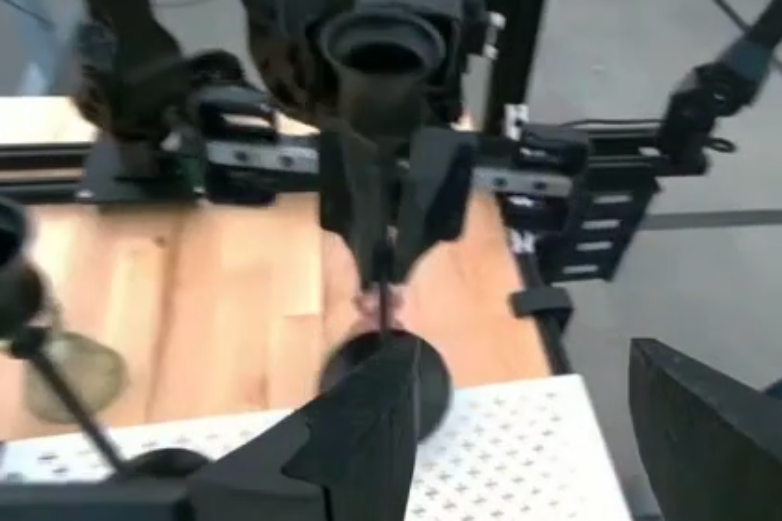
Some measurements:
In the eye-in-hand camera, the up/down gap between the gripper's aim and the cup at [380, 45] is six centimetres up.
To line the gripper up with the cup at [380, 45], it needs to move four centimetres left.
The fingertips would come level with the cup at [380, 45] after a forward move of nine centimetres.
